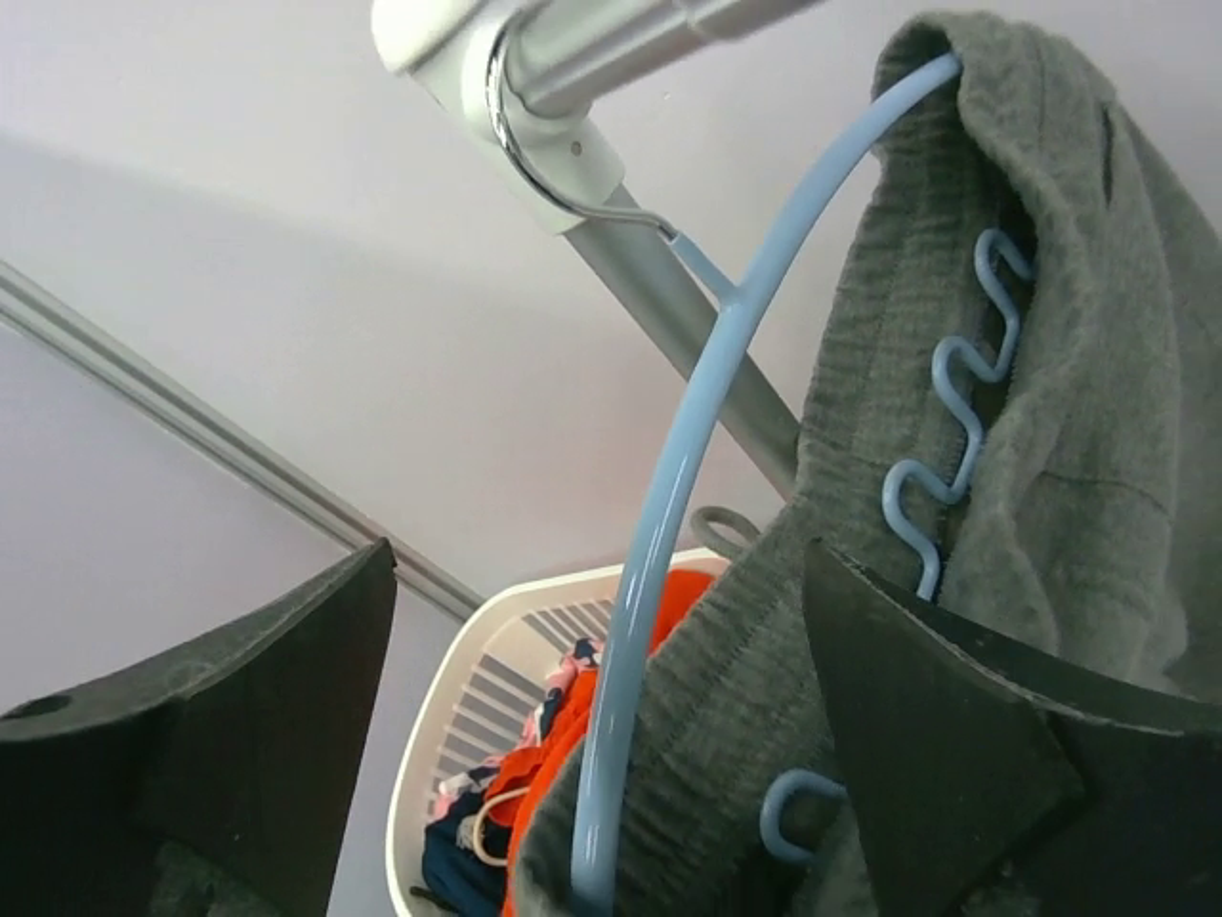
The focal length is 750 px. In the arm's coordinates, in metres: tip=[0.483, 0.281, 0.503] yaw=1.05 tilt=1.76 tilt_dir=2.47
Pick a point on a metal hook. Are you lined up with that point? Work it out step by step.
Metal hook: at (493, 86)
Spot straight below the gripper: (712, 666)
Offset right in the image ~ 0.032 m, ignoring height (the point only appears left of the landing spot because of the viewpoint)
Offset up in the image ~ 0.060 m
Image right, in the arm's axes = (cos(yaw), sin(yaw)) = (cos(1.05), sin(1.05)) = (0.498, 0.867)
Image up, in the arm's axes = (-sin(yaw), cos(yaw)) = (-0.867, 0.498)
Move = offset right * image right + offset up * image up = 0.032 * (0.498, 0.867) + 0.060 * (-0.867, 0.498) = (-0.036, 0.058) m
Target = tip + move = (0.483, 0.281) + (-0.036, 0.058) = (0.447, 0.339) m
Length of the move = sqrt((-0.036)**2 + 0.058**2) = 0.068 m
Lined up (within 0.02 m)? 0.068 >= 0.02, so no
